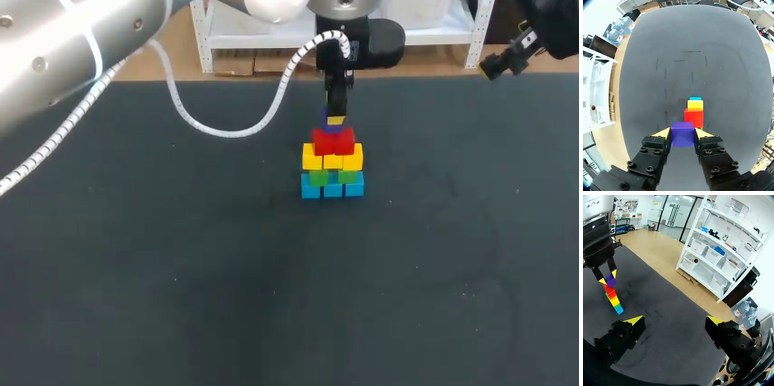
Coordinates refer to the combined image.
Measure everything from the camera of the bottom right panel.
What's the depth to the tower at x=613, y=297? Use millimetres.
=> About 225 millimetres
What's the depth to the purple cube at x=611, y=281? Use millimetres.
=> About 206 millimetres
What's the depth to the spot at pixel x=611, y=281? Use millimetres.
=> About 206 millimetres
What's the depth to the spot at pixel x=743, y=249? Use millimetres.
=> About 798 millimetres
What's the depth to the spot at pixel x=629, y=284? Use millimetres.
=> About 386 millimetres
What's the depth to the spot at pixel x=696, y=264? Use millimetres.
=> About 1425 millimetres
